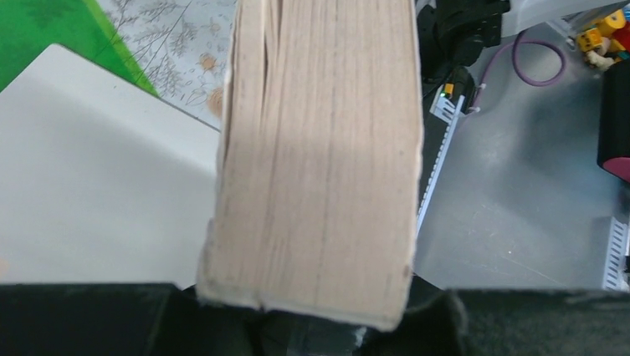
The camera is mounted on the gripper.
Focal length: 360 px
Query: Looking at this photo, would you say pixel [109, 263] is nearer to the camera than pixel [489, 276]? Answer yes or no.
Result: yes
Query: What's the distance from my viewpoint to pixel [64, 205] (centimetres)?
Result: 32 cm
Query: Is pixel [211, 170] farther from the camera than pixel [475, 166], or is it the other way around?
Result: pixel [475, 166]
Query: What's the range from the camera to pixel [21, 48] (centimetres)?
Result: 36 cm
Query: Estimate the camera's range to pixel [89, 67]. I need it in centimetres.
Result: 37 cm
